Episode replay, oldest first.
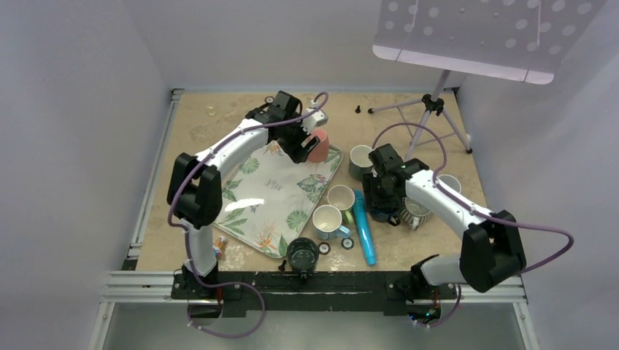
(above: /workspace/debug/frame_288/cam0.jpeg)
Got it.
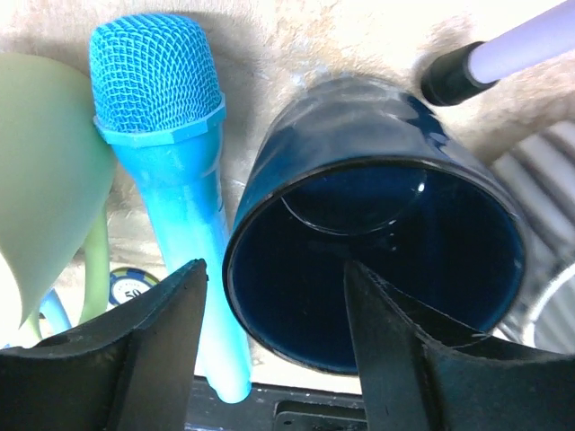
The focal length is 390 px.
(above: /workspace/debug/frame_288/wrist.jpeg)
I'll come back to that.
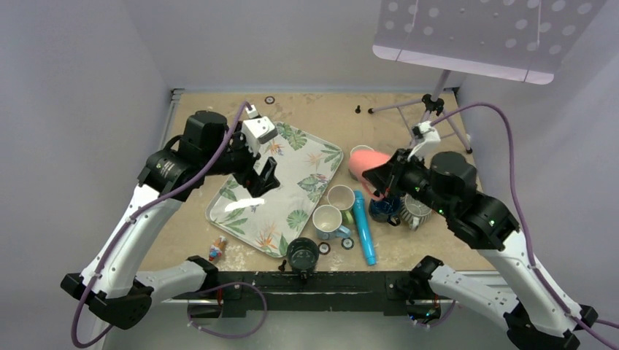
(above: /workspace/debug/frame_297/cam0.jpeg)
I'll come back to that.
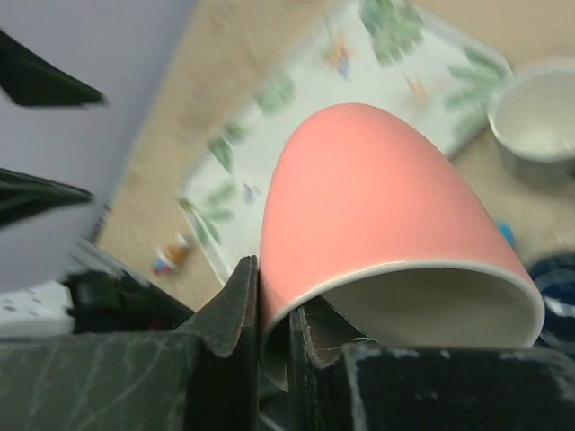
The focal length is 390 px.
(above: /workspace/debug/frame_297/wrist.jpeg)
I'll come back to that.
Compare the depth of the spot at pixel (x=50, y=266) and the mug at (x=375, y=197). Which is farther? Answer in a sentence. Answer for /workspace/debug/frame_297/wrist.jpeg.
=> I think the spot at pixel (x=50, y=266).
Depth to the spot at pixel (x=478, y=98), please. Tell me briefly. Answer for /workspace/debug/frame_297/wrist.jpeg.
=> Close to 45.2 cm.
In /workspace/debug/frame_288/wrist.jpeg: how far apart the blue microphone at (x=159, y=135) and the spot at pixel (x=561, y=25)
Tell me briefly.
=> roughly 12.2 cm
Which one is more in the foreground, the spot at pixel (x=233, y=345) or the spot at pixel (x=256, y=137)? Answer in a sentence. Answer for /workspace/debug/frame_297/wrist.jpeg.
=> The nearer one is the spot at pixel (x=233, y=345).
